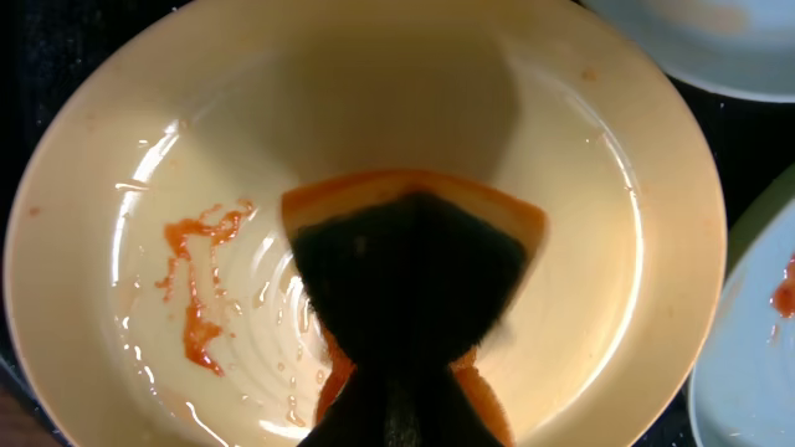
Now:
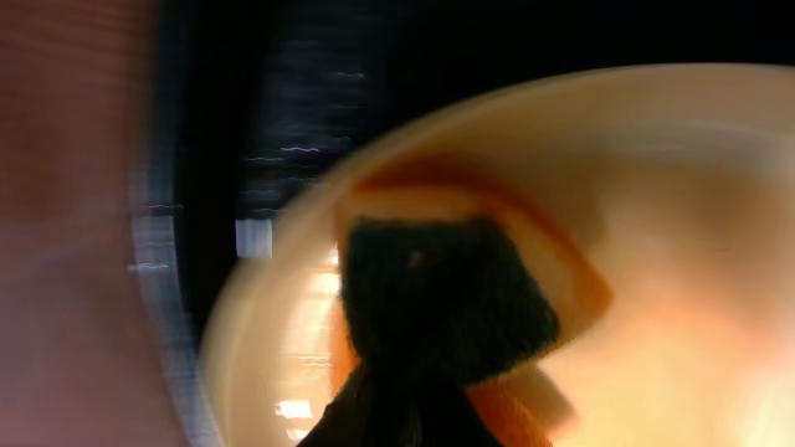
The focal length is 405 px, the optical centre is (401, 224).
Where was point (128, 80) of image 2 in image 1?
out of view
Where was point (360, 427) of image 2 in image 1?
on the gripper
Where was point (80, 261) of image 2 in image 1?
out of view
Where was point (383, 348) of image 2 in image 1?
on the gripper
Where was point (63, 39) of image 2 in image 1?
out of view
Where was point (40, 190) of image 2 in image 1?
out of view
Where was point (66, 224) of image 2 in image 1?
out of view
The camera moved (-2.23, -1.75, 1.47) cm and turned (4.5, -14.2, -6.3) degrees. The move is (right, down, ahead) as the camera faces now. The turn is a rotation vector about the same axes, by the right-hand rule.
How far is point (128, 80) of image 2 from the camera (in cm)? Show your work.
In image 1: out of view, so can't triangulate
Depth ~ 9.7 cm
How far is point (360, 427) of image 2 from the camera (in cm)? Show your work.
In image 1: it moves with the camera, so can't triangulate
Depth ~ 5.9 cm
